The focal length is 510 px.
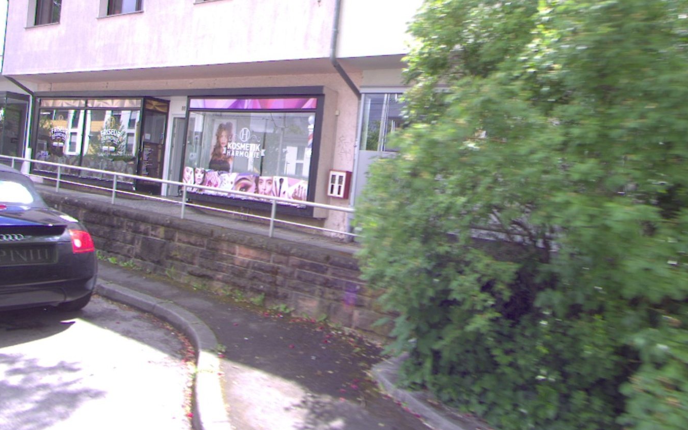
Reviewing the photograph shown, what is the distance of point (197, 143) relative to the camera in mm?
12157

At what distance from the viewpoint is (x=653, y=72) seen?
2044 millimetres

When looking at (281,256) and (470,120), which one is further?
(281,256)

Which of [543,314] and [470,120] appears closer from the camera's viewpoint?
[470,120]

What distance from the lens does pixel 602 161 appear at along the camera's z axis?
6.88 ft

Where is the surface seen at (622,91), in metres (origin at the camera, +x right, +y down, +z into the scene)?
(1.17, -0.50, 2.07)

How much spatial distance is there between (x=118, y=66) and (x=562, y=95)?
11710 millimetres

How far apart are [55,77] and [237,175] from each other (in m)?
7.30

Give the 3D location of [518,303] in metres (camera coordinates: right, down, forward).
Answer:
(1.45, 0.71, 4.18)

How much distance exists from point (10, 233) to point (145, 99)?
29.7 ft

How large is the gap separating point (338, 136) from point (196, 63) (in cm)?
342

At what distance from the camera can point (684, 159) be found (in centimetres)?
189

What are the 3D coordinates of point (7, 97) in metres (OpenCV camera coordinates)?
(-10.28, -3.48, 15.85)

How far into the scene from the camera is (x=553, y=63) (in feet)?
7.45

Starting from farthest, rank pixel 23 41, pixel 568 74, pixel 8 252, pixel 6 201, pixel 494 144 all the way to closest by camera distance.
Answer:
pixel 23 41 → pixel 6 201 → pixel 8 252 → pixel 568 74 → pixel 494 144

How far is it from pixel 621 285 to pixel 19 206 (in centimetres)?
466

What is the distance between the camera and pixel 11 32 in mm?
14899

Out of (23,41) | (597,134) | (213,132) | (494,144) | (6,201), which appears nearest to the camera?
(597,134)

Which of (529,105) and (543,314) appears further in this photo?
(543,314)

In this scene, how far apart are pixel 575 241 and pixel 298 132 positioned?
352 inches

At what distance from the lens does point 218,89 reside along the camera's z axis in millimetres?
11638

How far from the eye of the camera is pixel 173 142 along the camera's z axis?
13.0m

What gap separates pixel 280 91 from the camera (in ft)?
32.5
